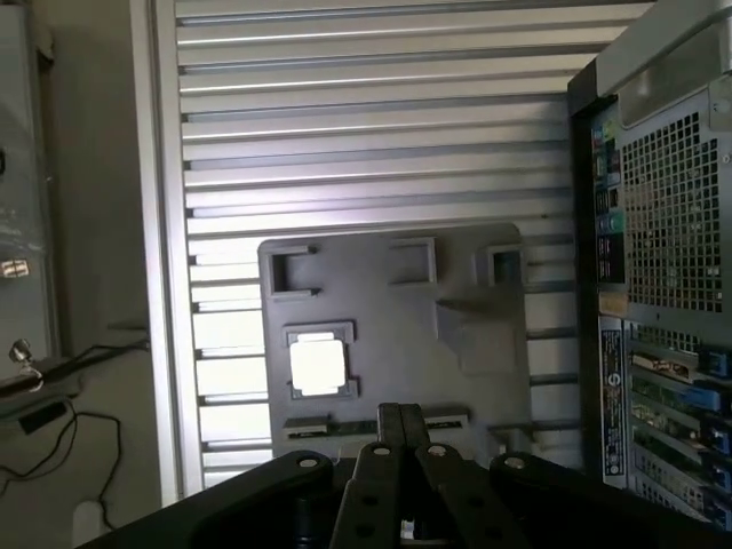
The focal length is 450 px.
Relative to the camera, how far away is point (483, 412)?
14.71 inches

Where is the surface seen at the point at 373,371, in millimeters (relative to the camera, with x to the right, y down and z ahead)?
(7, 75, 371)

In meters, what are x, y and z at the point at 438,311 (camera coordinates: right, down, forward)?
(0.058, 0.026, 0.360)

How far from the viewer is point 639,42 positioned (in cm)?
26.9

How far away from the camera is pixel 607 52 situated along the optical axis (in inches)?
11.87

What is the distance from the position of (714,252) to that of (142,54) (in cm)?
42.9

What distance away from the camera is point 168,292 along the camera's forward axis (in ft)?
1.248

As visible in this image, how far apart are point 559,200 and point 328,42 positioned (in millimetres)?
234

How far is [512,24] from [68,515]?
4.983 ft

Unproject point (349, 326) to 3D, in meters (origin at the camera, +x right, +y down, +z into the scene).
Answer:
(-0.013, 0.037, 0.360)

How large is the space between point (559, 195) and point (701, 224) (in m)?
0.142

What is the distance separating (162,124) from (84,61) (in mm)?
1102

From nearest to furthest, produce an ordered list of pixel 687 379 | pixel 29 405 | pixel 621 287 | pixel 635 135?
1. pixel 687 379
2. pixel 635 135
3. pixel 621 287
4. pixel 29 405

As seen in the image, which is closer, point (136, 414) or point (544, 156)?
point (544, 156)

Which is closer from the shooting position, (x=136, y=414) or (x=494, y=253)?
(x=494, y=253)

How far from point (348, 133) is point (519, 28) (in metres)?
0.168

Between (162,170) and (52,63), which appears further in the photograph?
(52,63)

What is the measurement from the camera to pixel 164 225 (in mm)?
380

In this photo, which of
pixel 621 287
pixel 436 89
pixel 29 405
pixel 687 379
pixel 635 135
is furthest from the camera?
pixel 29 405

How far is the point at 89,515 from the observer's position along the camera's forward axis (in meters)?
1.188

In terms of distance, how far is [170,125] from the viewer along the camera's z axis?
1.224 ft

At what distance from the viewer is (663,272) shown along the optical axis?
0.280m

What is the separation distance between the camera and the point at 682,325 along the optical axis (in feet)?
0.863
